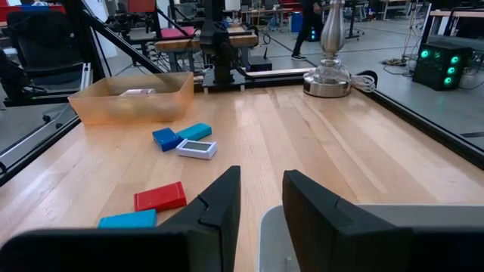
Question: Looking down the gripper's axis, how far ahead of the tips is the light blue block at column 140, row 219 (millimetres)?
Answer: Still 128 mm.

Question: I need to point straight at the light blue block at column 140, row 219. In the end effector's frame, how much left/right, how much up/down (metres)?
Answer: The sideways and vertical offset from the gripper's axis to the light blue block at column 140, row 219 is 0.124 m left and 0.131 m down.

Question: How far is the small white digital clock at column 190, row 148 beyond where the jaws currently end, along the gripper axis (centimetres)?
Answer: I'd say 28.9 cm.

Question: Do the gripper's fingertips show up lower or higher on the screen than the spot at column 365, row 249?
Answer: In the picture, the gripper's fingertips appear higher than the spot at column 365, row 249.

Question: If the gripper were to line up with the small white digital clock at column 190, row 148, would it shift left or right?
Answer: From what I can see, left.

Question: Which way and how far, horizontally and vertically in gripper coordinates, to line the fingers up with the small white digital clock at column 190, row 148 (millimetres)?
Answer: The gripper should go 97 mm left and 115 mm down.

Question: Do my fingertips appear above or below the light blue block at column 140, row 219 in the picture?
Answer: The fingertips appear above the light blue block at column 140, row 219 in the picture.

